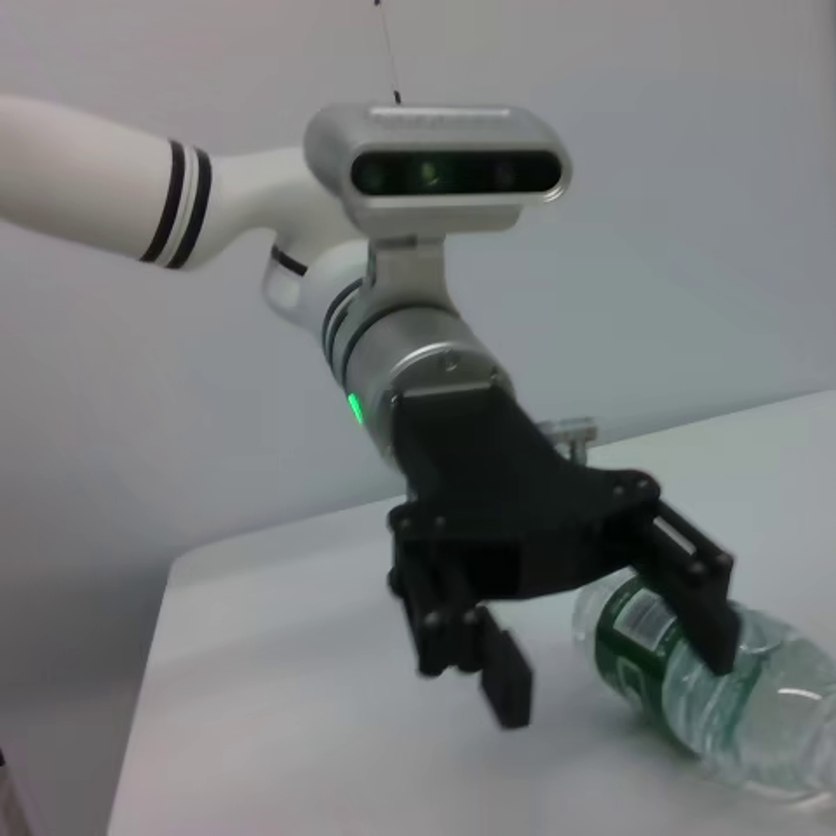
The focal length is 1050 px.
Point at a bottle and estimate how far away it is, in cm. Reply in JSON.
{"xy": [784, 727], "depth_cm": 37.1}
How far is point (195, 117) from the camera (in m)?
0.759
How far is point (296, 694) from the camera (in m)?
0.543
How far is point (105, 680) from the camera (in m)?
0.825
